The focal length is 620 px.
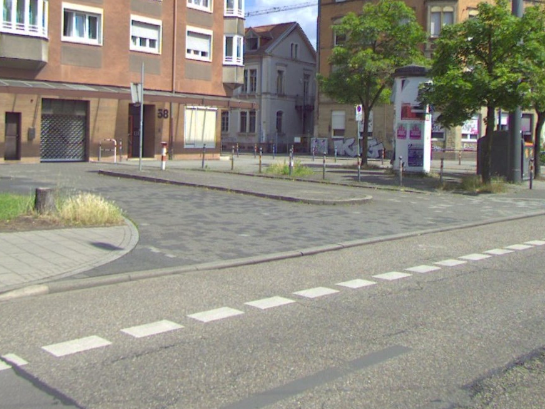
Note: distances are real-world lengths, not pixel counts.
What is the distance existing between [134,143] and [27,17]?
8.74 metres

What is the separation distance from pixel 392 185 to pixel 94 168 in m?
11.4

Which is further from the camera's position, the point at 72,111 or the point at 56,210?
the point at 72,111

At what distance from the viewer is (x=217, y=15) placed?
1351 inches

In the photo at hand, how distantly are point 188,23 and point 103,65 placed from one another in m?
6.25

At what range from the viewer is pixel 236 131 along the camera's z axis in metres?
55.4

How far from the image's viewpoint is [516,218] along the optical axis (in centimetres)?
1425

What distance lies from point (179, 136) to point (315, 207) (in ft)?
65.0

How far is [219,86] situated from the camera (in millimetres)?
35002

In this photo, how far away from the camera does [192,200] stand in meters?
14.8

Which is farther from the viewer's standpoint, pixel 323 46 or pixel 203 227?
pixel 323 46

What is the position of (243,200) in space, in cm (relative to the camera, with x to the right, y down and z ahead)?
(-72, -9, 1493)

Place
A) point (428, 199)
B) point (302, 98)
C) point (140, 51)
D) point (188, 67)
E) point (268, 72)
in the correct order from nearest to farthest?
1. point (428, 199)
2. point (140, 51)
3. point (188, 67)
4. point (268, 72)
5. point (302, 98)

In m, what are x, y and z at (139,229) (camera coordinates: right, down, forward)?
(-2.18, 0.40, 10.11)

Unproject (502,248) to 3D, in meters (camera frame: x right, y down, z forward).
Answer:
(3.28, 0.59, 9.69)

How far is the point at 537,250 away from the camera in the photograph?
969 cm

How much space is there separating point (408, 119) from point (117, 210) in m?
14.9

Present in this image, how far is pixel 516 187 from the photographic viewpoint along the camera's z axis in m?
21.0

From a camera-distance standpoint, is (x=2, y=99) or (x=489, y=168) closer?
(x=489, y=168)

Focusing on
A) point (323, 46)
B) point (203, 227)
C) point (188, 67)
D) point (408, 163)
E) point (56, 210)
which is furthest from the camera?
point (323, 46)

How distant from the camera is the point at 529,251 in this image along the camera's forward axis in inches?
377

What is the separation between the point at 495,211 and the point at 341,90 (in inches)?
636

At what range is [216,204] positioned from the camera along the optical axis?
13976 mm
